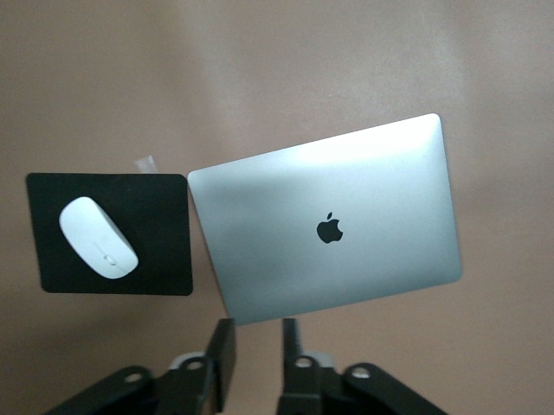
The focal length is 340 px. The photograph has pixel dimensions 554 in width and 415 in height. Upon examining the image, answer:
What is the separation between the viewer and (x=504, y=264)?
1.384 feet

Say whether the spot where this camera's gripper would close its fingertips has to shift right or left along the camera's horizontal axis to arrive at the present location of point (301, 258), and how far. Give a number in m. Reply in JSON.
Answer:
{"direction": "right", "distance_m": 0.038}

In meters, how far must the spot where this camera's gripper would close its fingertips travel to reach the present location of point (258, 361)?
0.33

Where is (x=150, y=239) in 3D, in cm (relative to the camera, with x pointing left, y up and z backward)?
(16.6, -3.6, -43.0)

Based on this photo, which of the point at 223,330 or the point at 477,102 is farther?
the point at 477,102

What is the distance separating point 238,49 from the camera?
0.38 meters

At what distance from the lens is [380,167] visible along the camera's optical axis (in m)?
0.40

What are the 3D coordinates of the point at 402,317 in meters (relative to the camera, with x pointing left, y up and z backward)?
(-0.162, -0.141, -0.442)

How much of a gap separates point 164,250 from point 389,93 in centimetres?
33.5

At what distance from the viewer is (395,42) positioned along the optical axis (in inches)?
14.69

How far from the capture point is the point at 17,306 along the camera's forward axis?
1.504 ft

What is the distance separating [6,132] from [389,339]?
0.55 meters

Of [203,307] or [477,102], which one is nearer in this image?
[477,102]

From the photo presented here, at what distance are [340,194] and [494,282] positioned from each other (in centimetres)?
23.3

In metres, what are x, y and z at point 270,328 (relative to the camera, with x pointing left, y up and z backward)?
(0.012, -0.159, -0.452)

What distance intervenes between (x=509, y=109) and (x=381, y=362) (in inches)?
14.04

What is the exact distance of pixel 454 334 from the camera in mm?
445

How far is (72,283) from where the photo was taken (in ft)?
1.47

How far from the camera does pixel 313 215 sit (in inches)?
16.19

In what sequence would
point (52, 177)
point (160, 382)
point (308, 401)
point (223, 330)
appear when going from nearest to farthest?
point (308, 401) < point (160, 382) < point (223, 330) < point (52, 177)

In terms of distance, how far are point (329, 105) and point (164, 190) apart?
0.23 metres

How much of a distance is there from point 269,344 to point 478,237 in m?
0.30

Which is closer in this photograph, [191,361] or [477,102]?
[191,361]

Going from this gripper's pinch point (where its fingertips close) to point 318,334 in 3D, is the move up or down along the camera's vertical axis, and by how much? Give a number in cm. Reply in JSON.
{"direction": "down", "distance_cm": 10.4}

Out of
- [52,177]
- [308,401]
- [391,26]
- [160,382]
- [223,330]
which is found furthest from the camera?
[52,177]

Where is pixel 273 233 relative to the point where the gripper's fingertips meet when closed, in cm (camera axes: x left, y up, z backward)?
(-0.2, 3.4, -25.3)

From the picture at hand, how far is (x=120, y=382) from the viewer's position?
0.11 m
